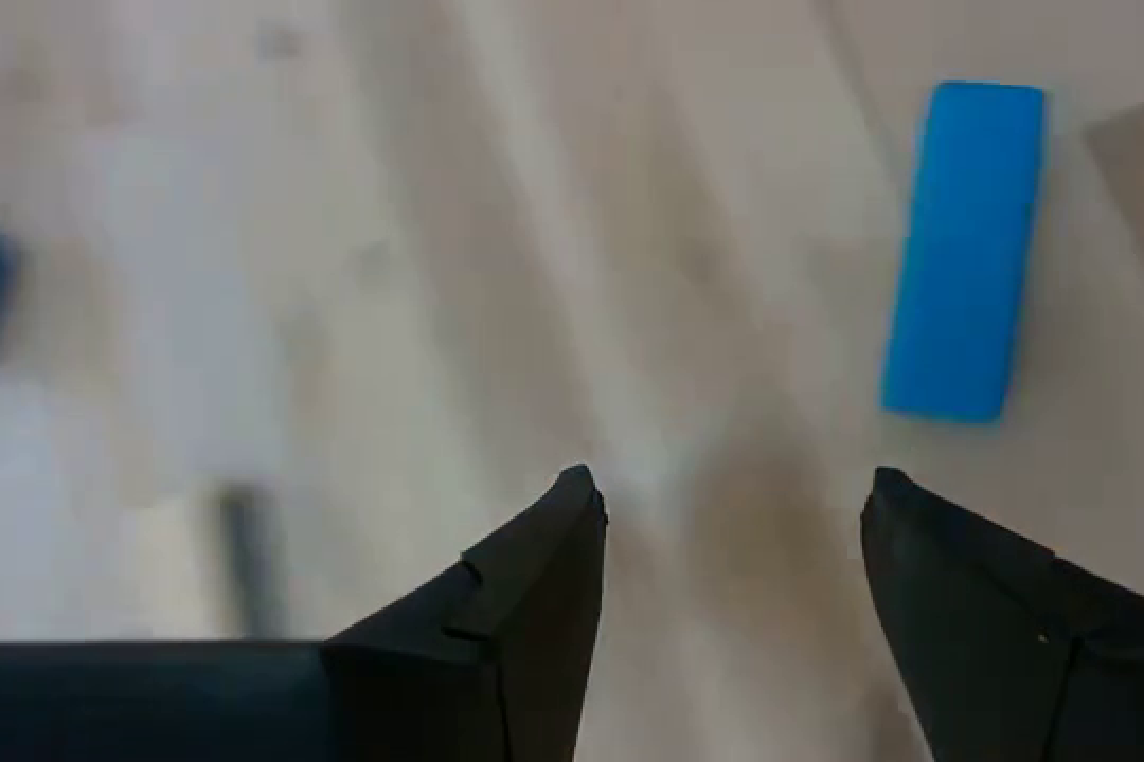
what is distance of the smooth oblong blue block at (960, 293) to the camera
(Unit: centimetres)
15.1 centimetres
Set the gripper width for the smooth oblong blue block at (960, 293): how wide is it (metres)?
0.026 metres
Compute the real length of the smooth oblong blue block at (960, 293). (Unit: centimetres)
7.6 centimetres
